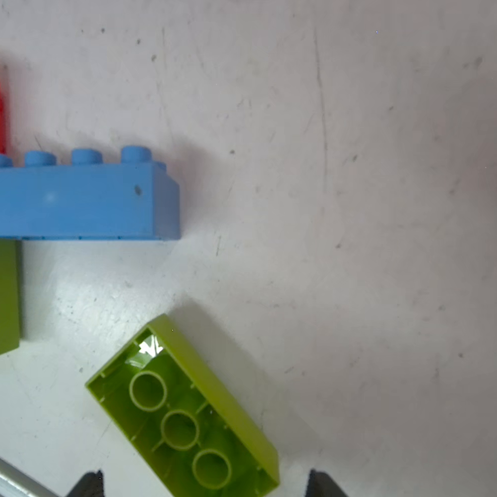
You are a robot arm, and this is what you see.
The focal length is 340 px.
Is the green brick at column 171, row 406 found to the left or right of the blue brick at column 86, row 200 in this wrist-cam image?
Right
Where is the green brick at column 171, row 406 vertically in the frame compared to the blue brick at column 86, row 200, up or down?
Down
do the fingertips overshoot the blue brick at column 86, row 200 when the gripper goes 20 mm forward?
Nope
